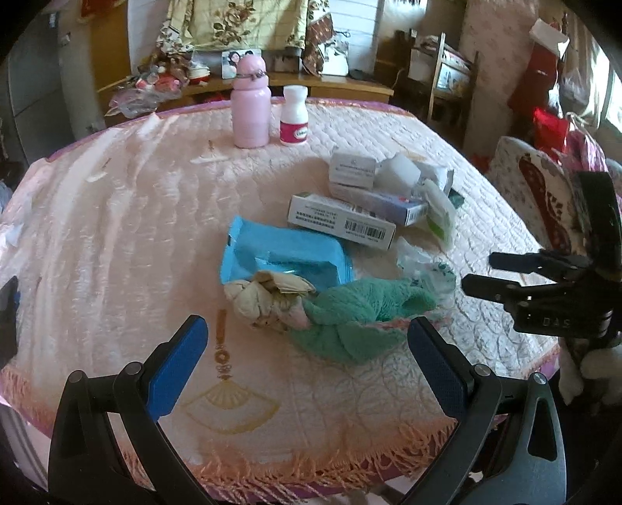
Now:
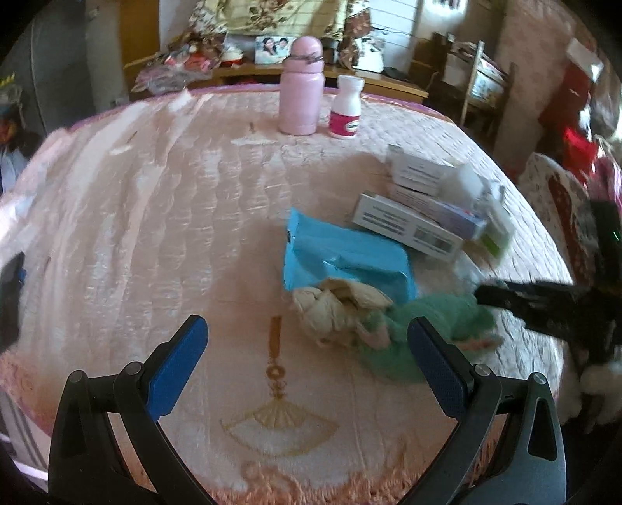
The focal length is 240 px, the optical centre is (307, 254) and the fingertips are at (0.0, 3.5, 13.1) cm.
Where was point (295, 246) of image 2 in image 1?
[236, 247]
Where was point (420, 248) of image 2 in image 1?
[353, 238]
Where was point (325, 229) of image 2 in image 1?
[263, 230]
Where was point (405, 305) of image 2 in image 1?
[327, 290]
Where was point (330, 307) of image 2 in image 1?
[255, 295]
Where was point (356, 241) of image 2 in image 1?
[290, 237]
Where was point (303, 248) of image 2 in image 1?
[242, 248]
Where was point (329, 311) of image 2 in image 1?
[255, 298]
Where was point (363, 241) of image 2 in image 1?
[296, 237]
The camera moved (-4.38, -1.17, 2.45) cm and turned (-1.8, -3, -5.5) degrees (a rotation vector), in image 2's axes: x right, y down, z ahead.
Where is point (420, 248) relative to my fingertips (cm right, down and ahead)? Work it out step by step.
In image 1: (353, 238)
Lens distortion: too large to triangulate
Depth ≈ 19.6 cm
Right of the camera ≈ 10.0 cm
Down from the camera ≈ -0.5 cm
Offset = (right, down, depth) - fingertips = (10.0, -0.5, 19.6) - (0.0, 3.5, 13.1) = (10.0, -4.0, 6.5) cm
Would closing now pinch that exact spot? no
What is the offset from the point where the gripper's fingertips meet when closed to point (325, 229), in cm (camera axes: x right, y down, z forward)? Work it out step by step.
In image 1: (263, 230)
Lens distortion: small
Corrected for the turn = (263, 230) rotated by (1.8, 3, 5.5) degrees = (279, 219)
Shift in x = 279 - 325 = -46 px
Pixels from centre = 279 - 307 = -28 px
Depth = (focal length * move right - pixels from centre * move ahead) / shift = (240 * (-4.38) - (-28) * 2.45) / (-46) = (-1051.2 - (-68.6)) / (-46) = -982.6 / (-46) = 21.4 cm
Right of the camera = (x - centre x) * depth / focal length = (325 - 307) * 21.4 / 240 = 1.6 cm
Down from the camera = (y - centre y) * depth / focal length = (229 - 254) * 21.4 / 240 = -2.2 cm
Offset = (right, down, depth) - fingertips = (1.6, -2.2, 21.4) - (0.0, 3.5, 13.1) = (1.6, -5.7, 8.3) cm
Would closing now pinch that exact spot? no
